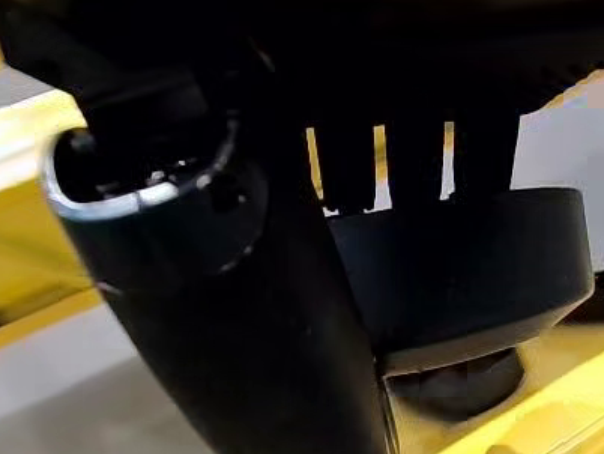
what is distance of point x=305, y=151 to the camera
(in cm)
6.6 cm
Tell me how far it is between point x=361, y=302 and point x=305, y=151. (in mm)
31 mm
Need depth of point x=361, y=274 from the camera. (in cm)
8.4 cm
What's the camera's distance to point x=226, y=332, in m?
0.058 m
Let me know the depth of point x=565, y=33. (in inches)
2.0 in
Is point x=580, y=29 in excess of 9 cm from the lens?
No
